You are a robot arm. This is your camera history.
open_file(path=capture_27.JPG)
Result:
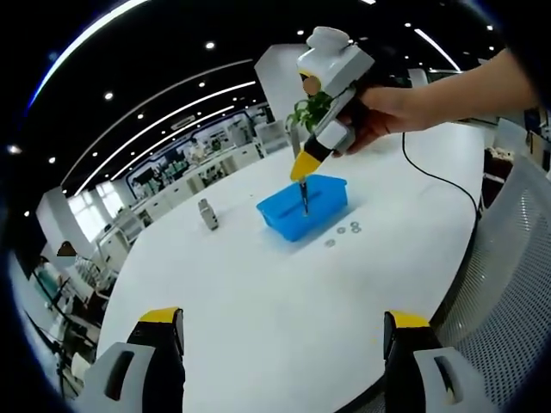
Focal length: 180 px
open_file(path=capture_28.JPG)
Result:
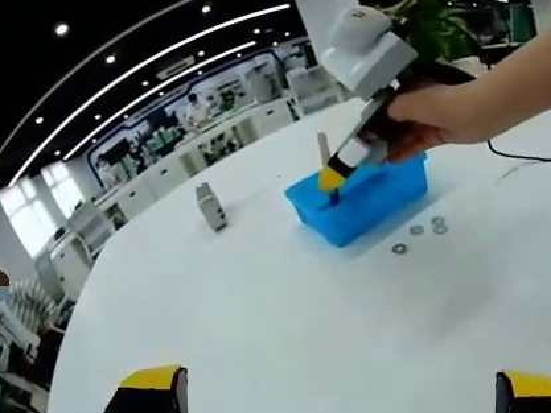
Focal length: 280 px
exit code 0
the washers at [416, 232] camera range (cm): 27.4
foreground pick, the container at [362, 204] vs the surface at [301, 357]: surface at [301, 357]
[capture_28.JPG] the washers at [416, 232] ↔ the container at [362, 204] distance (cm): 6.9
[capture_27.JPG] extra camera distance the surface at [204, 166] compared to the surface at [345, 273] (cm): 244.2
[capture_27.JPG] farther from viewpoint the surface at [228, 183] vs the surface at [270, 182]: surface at [228, 183]
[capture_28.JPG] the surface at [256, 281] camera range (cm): 33.1
